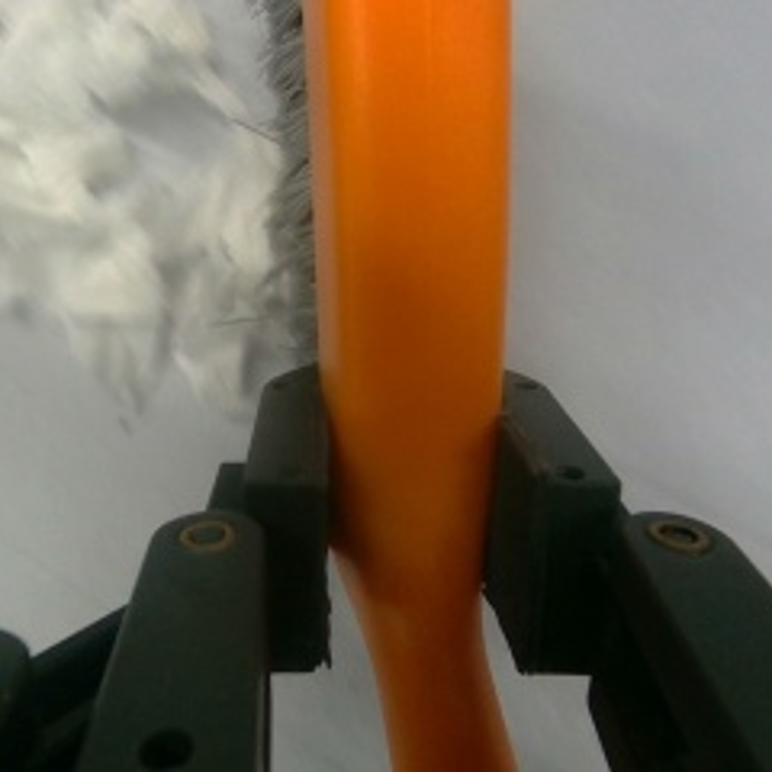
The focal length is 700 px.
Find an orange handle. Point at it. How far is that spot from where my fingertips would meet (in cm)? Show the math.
Where the fingertips would meet: pixel (391, 439), depth ~ 11.2 cm
Orange handle: pixel (406, 56), depth ~ 7.8 cm
Ahead = object depth - fingertip depth = 7.8 - 11.2 = -3.4 cm
Right of the fingertips ~ -0.1 cm
Down from the fingertips ~ -4.5 cm
Total distance = sqrt(ahead**2 + right**2 + down**2) = sqrt((-3.4)**2 + (-0.1)**2 + (-4.5)**2) = 5.6 cm
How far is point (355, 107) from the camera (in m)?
0.080
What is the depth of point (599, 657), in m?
0.077
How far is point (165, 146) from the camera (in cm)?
16.6
